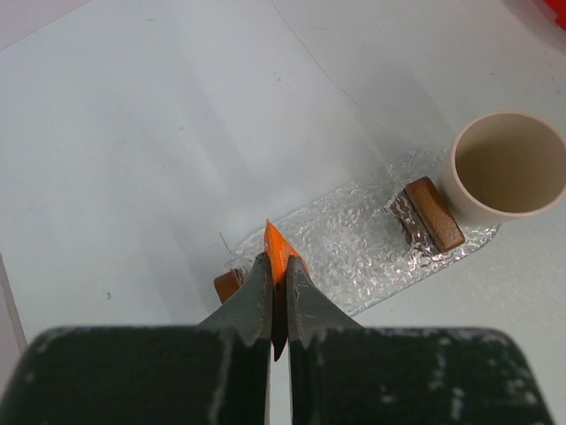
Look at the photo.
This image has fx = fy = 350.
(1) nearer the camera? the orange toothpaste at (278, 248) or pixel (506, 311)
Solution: Going with the orange toothpaste at (278, 248).
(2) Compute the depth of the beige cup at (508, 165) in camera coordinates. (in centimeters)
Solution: About 28.2 centimeters from the camera.
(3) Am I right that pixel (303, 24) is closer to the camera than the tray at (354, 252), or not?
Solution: nope
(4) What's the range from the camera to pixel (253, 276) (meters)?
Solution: 0.113 meters from the camera.
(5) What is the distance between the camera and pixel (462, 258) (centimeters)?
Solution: Close to 32.8 centimeters.
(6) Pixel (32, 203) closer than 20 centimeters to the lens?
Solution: nope
